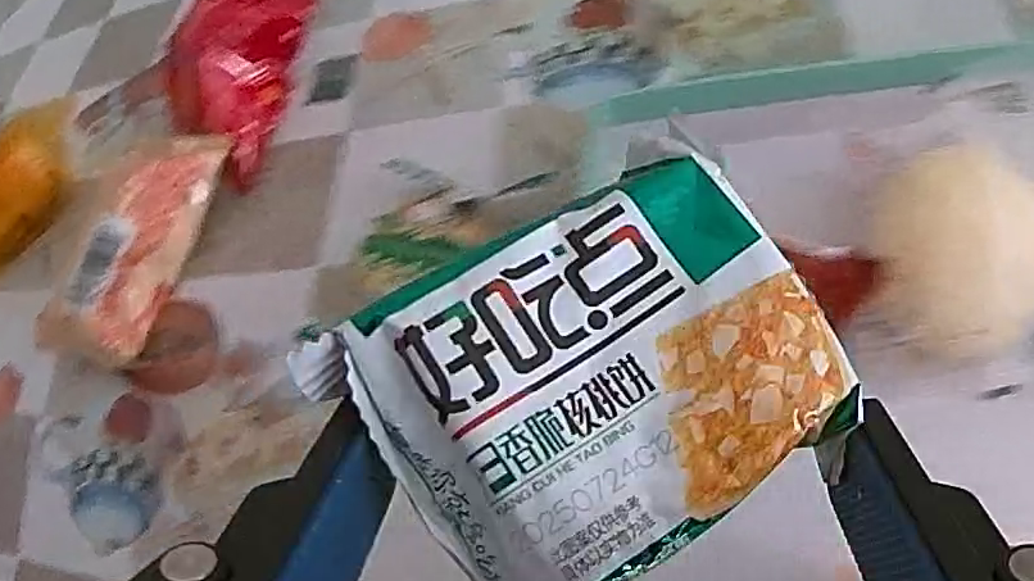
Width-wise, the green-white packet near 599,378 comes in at 2.4 inches.
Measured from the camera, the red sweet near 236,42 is 11.2 inches away.
